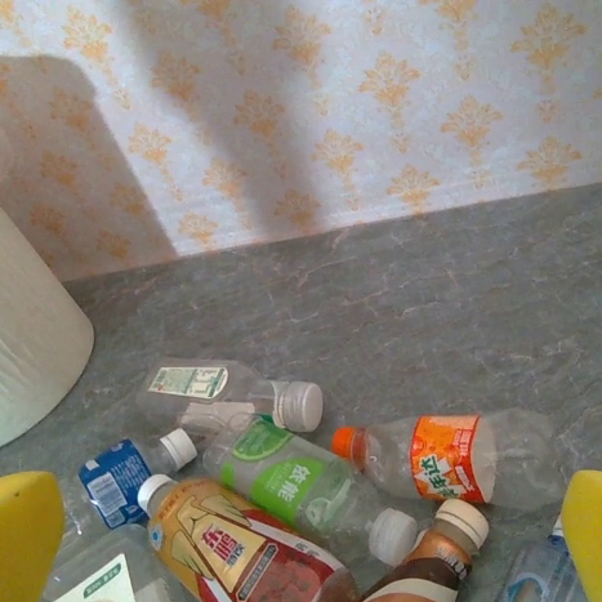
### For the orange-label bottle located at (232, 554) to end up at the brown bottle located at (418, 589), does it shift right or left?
Right.

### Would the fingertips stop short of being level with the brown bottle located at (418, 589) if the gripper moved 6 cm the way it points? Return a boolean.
True

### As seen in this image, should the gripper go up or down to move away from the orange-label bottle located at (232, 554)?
Up.

